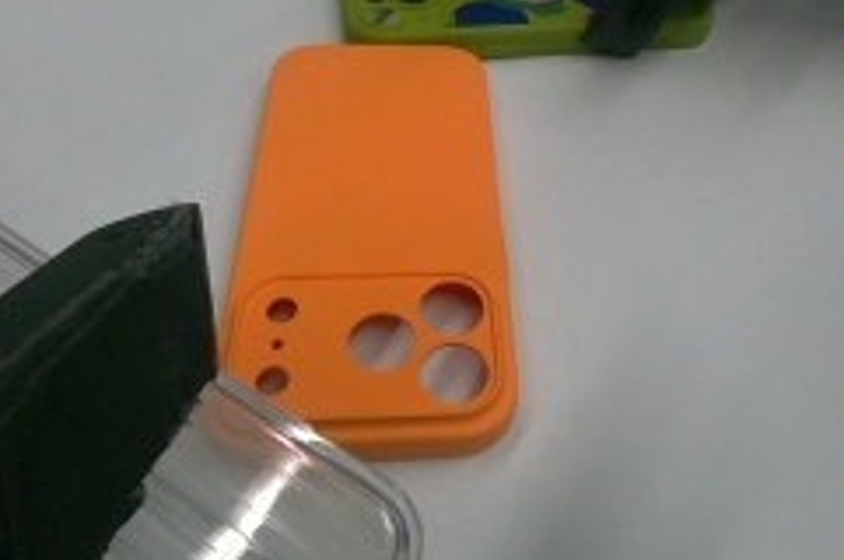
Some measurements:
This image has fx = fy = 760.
The orange case located at [369, 299] has a width of 73 millimetres.
